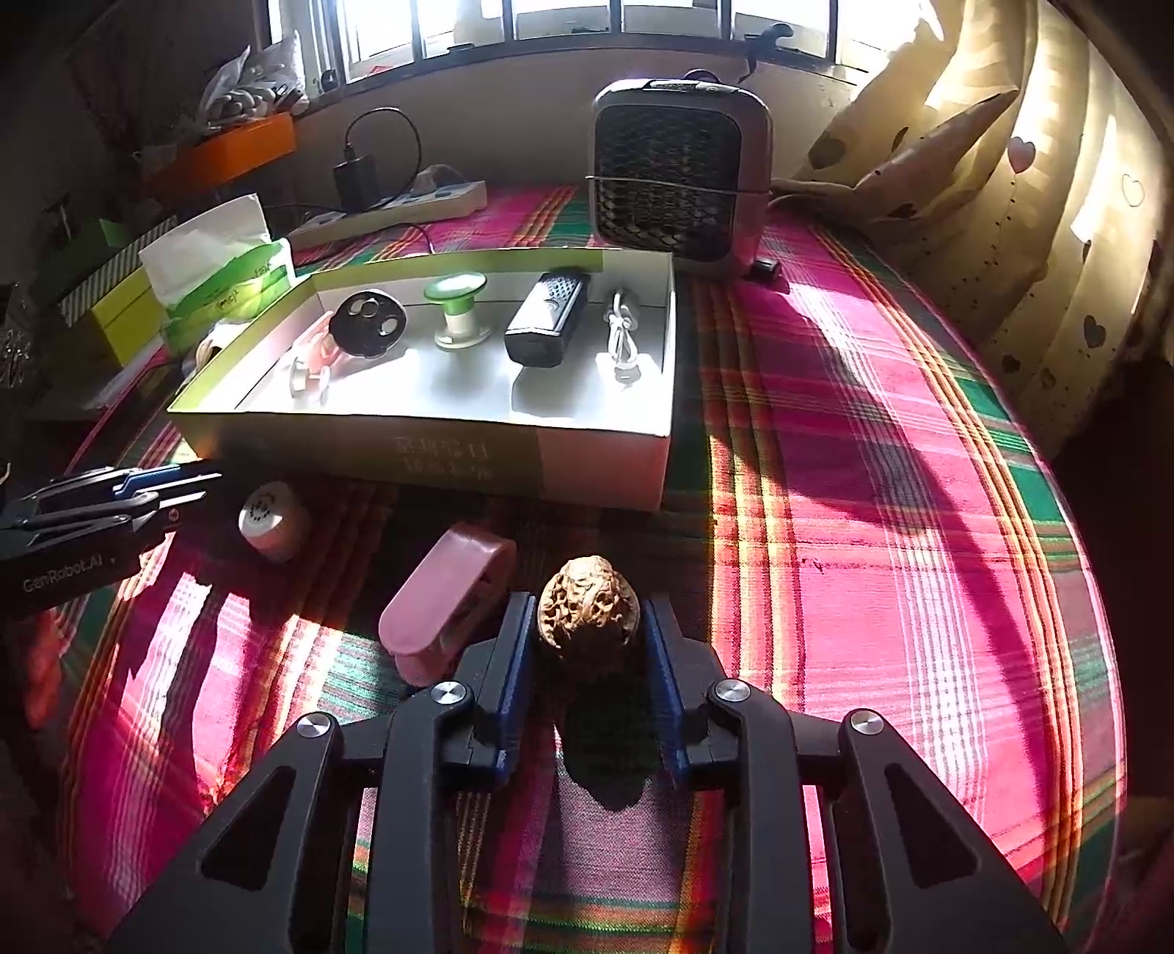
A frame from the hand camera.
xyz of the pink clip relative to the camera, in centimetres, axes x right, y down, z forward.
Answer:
(-3.5, 2.8, 11.0)
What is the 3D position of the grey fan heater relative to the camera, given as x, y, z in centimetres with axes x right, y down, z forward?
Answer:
(5.8, -18.1, 21.6)
